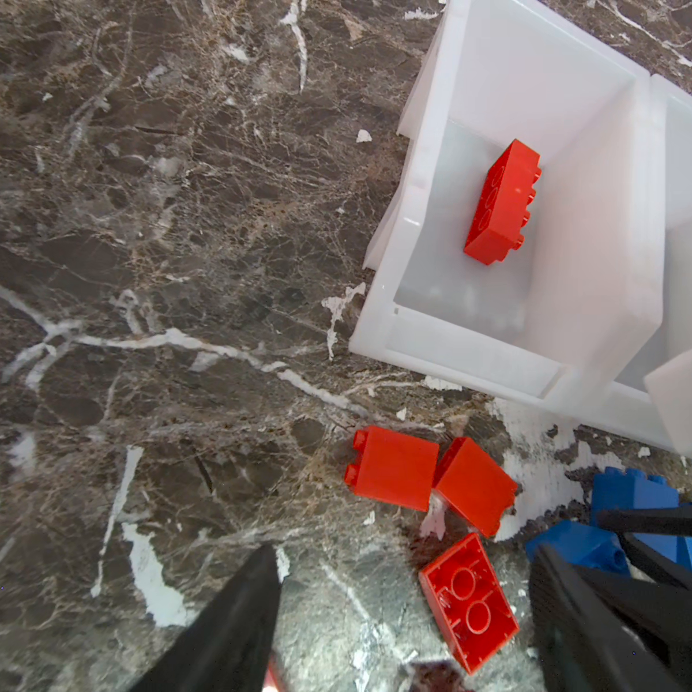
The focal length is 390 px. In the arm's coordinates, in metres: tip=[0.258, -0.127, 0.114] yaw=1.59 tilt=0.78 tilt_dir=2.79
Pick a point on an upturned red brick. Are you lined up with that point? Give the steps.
Upturned red brick: at (467, 598)
Spot straight below the gripper: (326, 510)
Offset right in the picture: about 0.066 m
Offset up in the picture: about -0.038 m
Picture right, in the arm's axes = (cos(yaw), sin(yaw)) = (cos(1.59), sin(1.59)) = (-0.019, 1.000)
Picture up, in the arm's axes = (-sin(yaw), cos(yaw)) = (-1.000, -0.019)
Move = offset right * picture right + offset up * picture up = 0.066 * (-0.019, 1.000) + (-0.038) * (-1.000, -0.019) = (0.037, 0.067) m
Goal = tip + move = (0.258, -0.127) + (0.037, 0.067) = (0.295, -0.060) m
Length of the move = sqrt(0.037^2 + 0.067^2) = 0.077 m
Lined up (within 0.02 m)? 0.077 >= 0.02, so no
